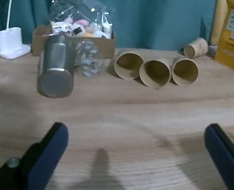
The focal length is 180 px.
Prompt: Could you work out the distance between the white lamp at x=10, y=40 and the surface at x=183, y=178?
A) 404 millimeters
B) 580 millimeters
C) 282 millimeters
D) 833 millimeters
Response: B

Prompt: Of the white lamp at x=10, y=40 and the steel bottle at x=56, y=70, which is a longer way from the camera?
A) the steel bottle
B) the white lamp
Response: B

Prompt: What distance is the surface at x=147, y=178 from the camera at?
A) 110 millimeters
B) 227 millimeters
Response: B

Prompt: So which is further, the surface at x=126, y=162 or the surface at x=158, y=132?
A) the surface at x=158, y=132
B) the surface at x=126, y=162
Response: A

